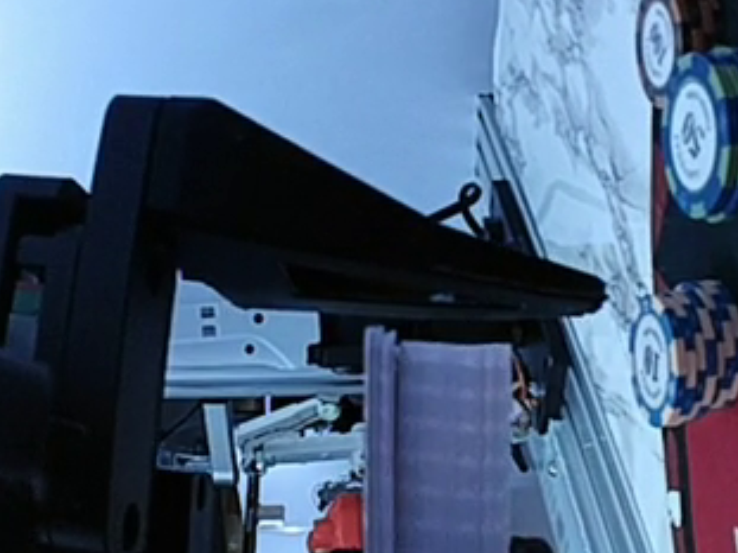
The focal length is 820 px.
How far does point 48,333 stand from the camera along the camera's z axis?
114mm

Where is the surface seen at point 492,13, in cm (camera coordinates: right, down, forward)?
(10.0, -21.3, 63.5)

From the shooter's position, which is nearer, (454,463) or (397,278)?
(454,463)

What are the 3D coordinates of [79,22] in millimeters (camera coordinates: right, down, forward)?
(-249, -209, 644)

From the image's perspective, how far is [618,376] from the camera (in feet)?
1.116

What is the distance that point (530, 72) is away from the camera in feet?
1.592

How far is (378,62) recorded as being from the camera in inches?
26.29

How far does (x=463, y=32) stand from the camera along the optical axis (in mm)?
646

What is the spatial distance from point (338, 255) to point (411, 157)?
613mm

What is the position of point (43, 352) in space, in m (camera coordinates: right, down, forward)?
(-0.047, 0.012, 0.112)

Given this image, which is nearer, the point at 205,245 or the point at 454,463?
the point at 454,463

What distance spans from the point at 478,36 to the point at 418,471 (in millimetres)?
605

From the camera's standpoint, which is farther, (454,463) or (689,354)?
(689,354)

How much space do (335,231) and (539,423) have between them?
377 mm

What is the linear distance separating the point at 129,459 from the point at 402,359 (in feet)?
0.159

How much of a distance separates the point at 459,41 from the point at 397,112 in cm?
8.6

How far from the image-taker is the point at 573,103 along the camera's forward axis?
390mm

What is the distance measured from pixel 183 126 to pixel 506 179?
18.73 inches

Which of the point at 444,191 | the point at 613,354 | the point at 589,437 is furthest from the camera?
the point at 444,191

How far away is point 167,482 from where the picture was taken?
155 mm

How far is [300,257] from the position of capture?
126 millimetres

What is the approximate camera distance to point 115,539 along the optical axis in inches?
4.33

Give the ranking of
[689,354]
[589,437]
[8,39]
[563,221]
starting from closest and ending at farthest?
[689,354] → [589,437] → [563,221] → [8,39]
